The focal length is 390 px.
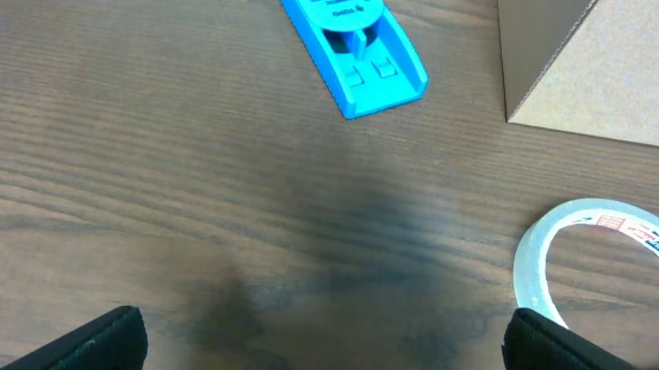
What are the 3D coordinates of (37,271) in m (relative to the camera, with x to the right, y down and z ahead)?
(-0.134, 0.040, 0.172)

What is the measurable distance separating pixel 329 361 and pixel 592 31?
18.5 centimetres

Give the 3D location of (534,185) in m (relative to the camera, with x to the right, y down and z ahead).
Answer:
(0.112, 0.000, 0.212)

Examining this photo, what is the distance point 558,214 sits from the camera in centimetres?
18.9

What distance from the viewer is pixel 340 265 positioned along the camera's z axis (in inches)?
7.20

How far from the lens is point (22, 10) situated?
254 mm

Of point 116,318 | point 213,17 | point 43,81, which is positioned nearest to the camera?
point 116,318

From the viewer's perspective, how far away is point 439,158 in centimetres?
21.7

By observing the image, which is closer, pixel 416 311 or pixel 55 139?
pixel 416 311

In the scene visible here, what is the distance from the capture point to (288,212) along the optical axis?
0.195 metres

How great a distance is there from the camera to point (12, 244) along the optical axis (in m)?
0.177

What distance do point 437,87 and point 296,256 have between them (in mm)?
140

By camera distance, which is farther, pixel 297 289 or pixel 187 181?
pixel 187 181

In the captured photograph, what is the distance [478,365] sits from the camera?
16.5 cm

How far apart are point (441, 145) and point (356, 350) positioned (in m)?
0.121

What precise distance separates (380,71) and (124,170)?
0.155 m

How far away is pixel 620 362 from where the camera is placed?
2.69 inches

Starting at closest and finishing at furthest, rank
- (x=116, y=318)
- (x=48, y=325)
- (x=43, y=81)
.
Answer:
(x=116, y=318) → (x=48, y=325) → (x=43, y=81)

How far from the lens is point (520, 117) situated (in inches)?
8.96

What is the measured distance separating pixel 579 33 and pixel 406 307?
0.478 feet

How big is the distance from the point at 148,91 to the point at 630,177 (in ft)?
0.925

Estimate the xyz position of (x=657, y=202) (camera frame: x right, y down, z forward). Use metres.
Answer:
(0.179, 0.010, 0.212)

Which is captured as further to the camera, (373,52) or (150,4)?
(150,4)
